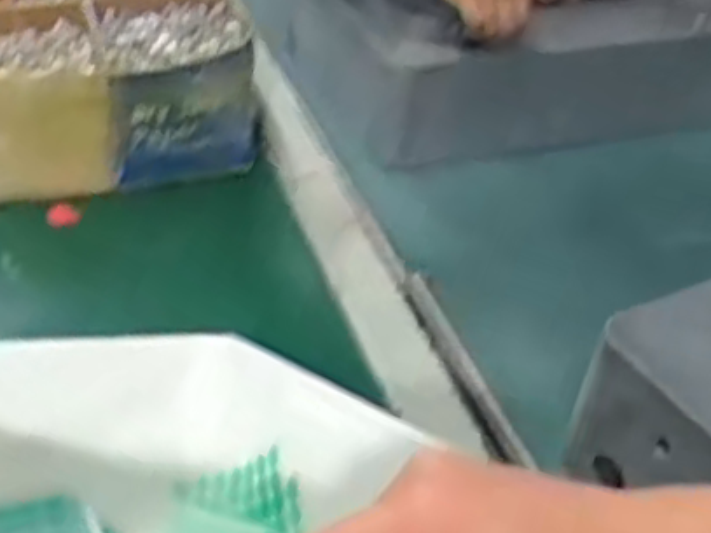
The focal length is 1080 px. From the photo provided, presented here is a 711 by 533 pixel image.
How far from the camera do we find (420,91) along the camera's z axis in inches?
40.10

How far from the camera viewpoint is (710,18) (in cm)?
105.4

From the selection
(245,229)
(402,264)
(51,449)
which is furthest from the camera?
(245,229)

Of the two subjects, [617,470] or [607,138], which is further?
[607,138]

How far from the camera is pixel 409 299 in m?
0.85

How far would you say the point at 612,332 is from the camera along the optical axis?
0.62 m

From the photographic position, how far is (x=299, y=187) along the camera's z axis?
0.92m

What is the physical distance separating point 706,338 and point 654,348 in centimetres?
4.2

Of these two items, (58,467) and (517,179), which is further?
(517,179)

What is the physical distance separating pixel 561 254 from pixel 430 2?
0.894ft

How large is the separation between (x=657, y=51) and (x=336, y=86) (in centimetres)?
31.4

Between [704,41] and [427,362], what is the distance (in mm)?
501

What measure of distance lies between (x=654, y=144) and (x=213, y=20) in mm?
437

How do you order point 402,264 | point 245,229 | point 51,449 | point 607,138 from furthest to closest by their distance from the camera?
point 607,138, point 245,229, point 402,264, point 51,449

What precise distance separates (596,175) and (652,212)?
6.5 centimetres

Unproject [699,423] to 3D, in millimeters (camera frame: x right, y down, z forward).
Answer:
(183, 83, 597)

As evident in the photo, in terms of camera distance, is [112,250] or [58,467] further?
[112,250]

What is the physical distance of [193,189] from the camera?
3.061ft

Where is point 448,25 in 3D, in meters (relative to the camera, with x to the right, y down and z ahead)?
(0.083, -0.218, 0.972)

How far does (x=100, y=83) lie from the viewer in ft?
2.76

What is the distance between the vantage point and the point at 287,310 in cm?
101.8

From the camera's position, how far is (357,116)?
1.06 metres

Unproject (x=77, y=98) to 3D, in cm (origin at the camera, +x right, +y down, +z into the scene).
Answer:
(-22.1, -13.3, 84.3)
